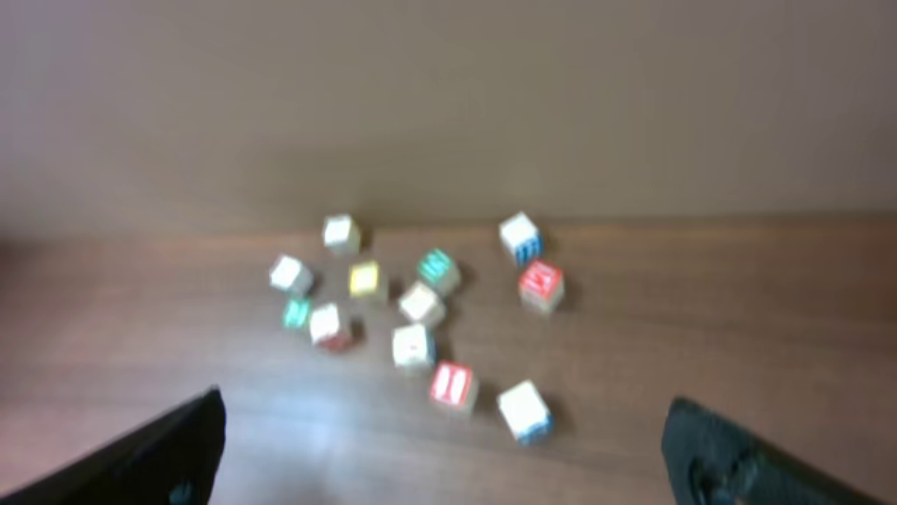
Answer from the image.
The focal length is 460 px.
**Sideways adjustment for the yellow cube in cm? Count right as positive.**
-7.9

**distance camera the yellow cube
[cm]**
46.6

